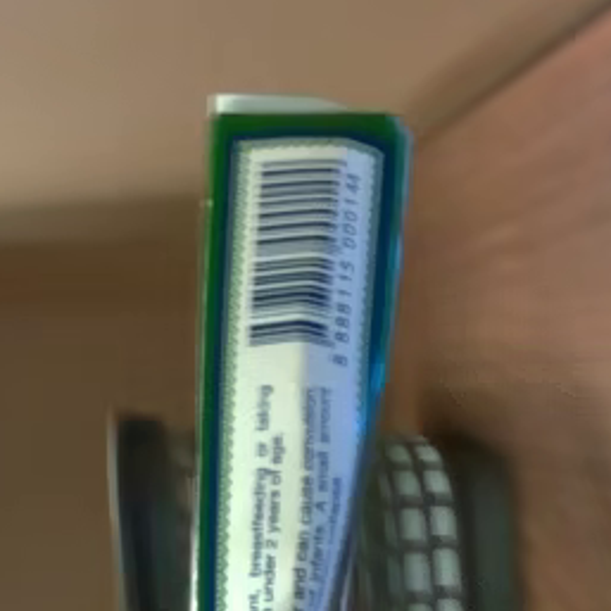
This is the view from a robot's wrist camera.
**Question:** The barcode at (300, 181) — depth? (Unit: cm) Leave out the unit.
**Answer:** 7.7

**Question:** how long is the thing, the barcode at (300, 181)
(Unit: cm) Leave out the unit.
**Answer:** 1.8

